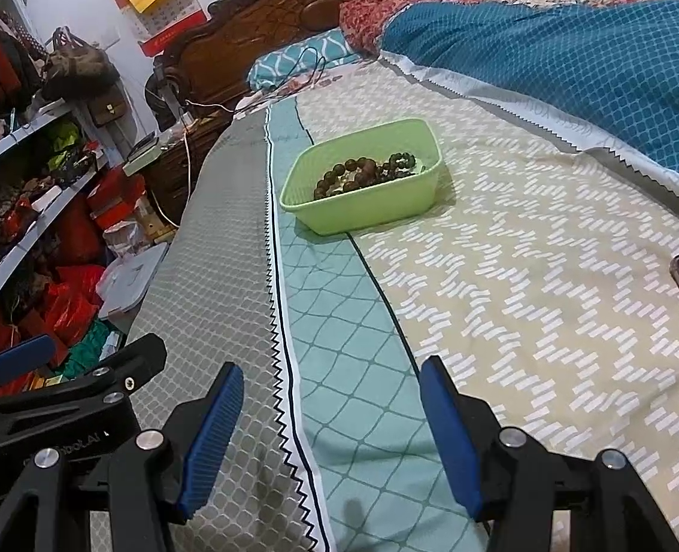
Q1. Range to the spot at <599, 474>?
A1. The z-distance from the camera to the spot at <599, 474> is 5.8 centimetres.

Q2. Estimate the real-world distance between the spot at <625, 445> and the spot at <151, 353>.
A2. In the real scene, the spot at <625, 445> and the spot at <151, 353> are separated by 23.8 centimetres, point to point.

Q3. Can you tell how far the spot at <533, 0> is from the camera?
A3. The spot at <533, 0> sits 62.0 centimetres from the camera.

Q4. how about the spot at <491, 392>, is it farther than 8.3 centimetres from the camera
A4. Yes

